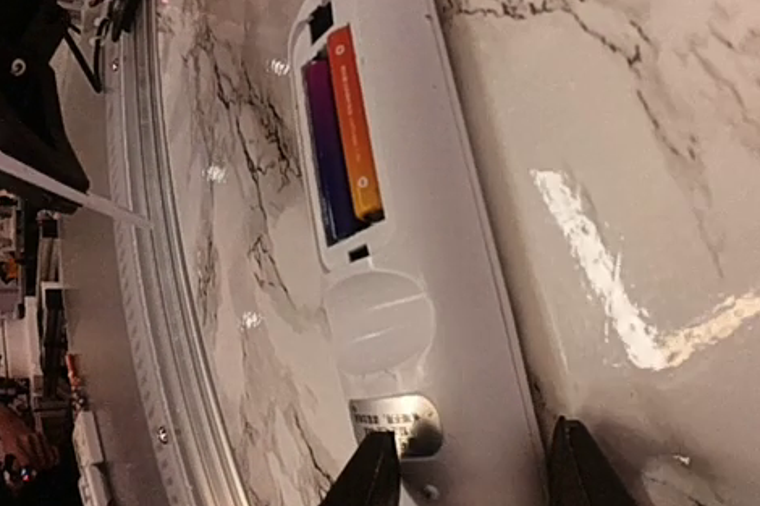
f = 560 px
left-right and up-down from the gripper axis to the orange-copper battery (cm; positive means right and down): -2.4, -4.4
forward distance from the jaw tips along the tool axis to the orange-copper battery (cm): 4.3
